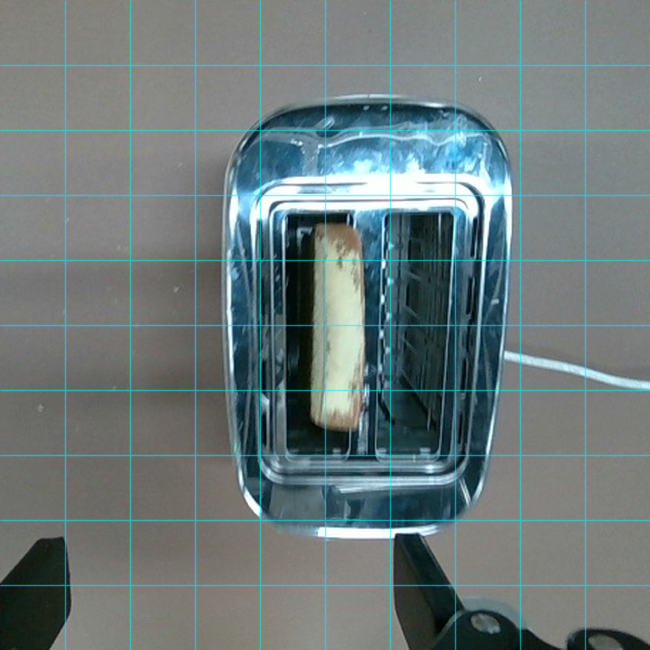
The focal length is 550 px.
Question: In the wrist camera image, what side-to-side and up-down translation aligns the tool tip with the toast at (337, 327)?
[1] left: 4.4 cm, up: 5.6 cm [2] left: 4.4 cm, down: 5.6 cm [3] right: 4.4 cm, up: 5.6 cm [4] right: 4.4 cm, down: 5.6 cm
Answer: 3

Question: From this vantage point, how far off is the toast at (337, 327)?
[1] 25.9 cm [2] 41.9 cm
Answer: 1

